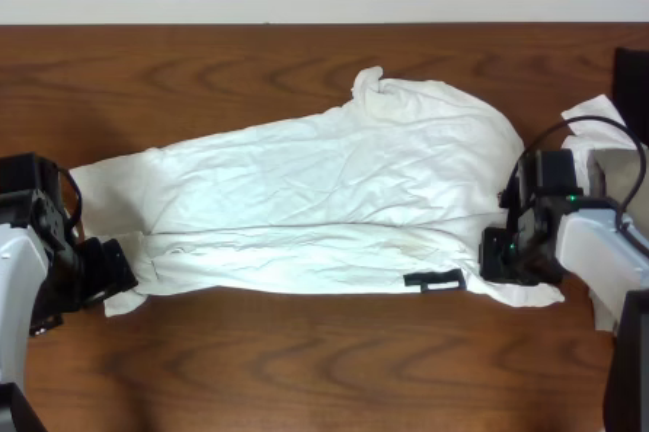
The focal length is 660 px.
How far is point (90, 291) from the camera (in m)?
0.75
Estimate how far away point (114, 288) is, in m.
0.75
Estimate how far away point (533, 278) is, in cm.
84.2
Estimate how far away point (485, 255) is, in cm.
84.6
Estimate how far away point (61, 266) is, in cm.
67.3
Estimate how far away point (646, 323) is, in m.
0.47
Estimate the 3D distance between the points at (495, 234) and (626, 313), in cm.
37.1
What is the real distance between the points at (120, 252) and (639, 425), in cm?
56.2
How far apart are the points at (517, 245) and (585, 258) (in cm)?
18.2
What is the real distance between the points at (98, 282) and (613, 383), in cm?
52.8
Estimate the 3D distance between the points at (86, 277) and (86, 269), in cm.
0.8
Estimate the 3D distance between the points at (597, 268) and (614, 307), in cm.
4.7
